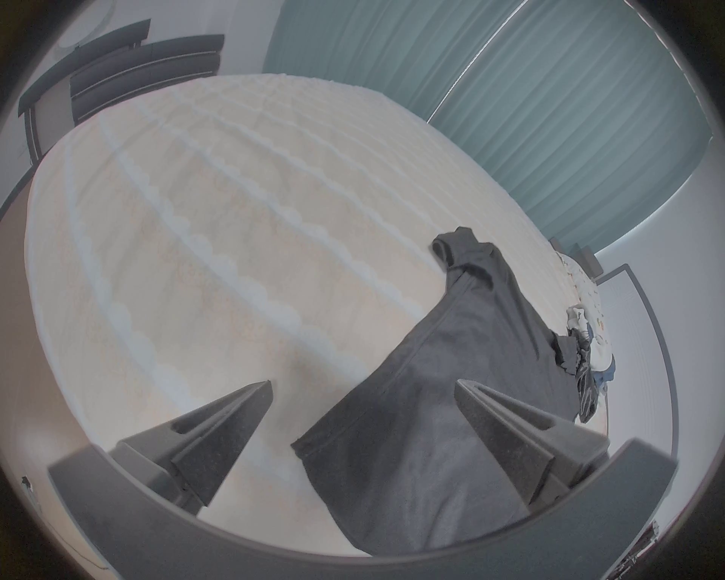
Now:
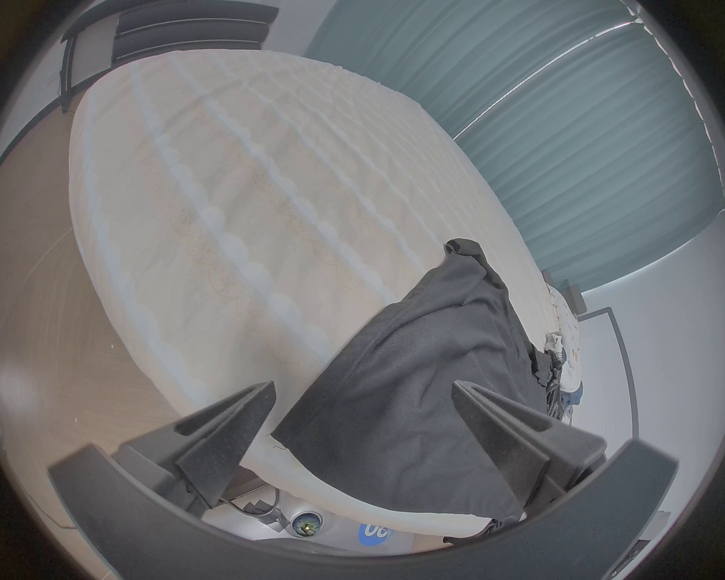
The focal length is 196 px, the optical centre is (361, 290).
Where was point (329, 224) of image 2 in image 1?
[225, 259]
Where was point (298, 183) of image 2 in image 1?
[192, 217]
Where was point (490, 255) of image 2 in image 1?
[486, 238]
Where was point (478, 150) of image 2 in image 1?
[456, 126]
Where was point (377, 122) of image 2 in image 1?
[320, 117]
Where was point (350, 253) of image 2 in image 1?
[254, 291]
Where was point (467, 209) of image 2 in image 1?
[447, 188]
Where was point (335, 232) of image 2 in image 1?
[233, 267]
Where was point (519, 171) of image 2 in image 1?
[503, 139]
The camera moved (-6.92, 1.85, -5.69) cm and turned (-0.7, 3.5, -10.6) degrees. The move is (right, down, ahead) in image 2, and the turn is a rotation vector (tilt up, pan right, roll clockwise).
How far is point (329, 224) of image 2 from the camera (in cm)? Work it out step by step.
Same point in image 1: (225, 259)
Lens distortion: too large to triangulate
Depth by eye: about 17.2 cm
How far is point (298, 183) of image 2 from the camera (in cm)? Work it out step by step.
Same point in image 1: (192, 217)
Lens distortion: too large to triangulate
Depth by eye: about 16.9 cm
